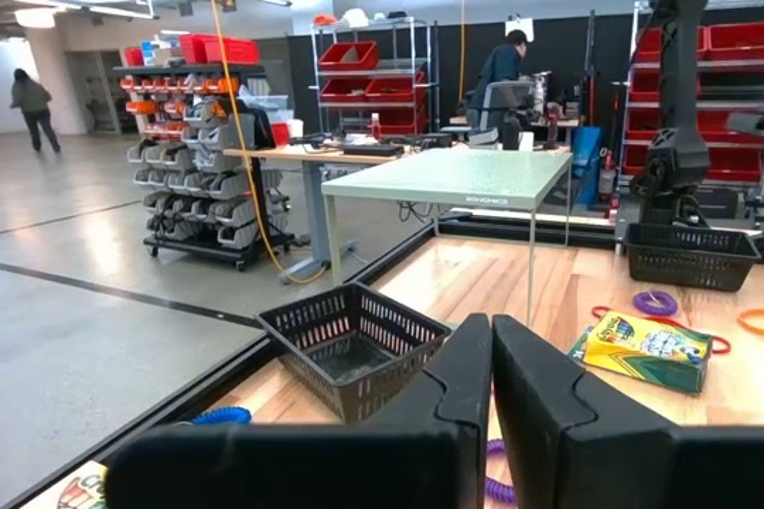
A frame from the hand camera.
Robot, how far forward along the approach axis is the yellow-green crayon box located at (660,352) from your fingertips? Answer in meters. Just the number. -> 0.253
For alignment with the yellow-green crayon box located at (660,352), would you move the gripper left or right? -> right
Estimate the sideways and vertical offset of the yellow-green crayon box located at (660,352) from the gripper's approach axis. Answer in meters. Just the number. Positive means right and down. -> (0.173, 0.159)
